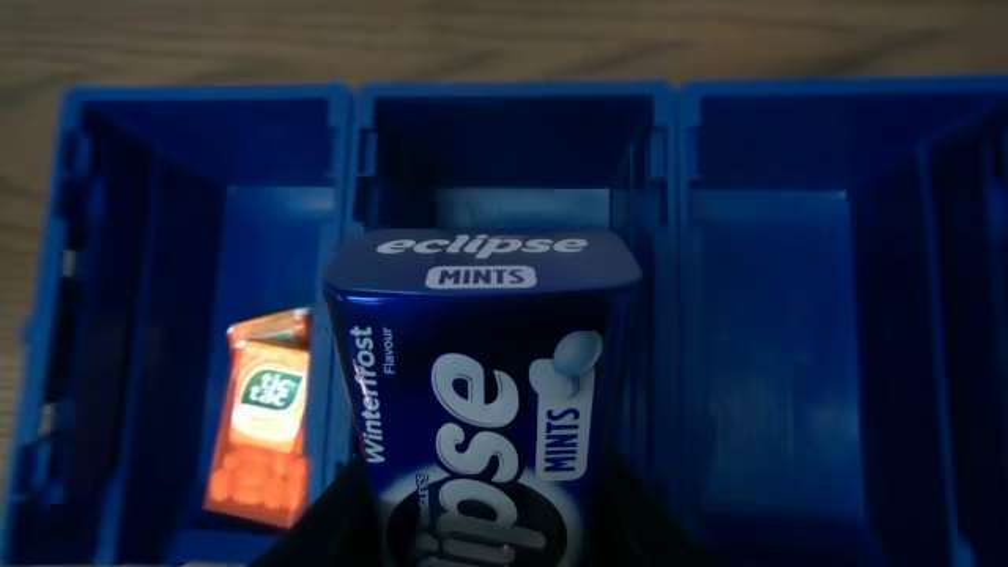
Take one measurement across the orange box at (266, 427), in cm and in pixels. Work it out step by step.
Physical span ≈ 8.0 cm
Edges: (253, 522), (282, 313)
Apparent span = √((282 - 253)² + (522 - 313)²) = 211 px
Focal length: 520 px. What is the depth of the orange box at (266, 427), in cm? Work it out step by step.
Distance = focal length · physical span / apparent span = 520 · 8.0 / 211 = 19.7 cm
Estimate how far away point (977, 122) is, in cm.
15.6
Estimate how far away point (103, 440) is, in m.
0.17
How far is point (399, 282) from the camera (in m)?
0.06
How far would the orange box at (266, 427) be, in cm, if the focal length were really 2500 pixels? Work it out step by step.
Distance = focal length · physical span / apparent span = 2500 · 8.0 / 211 = 94.8 cm
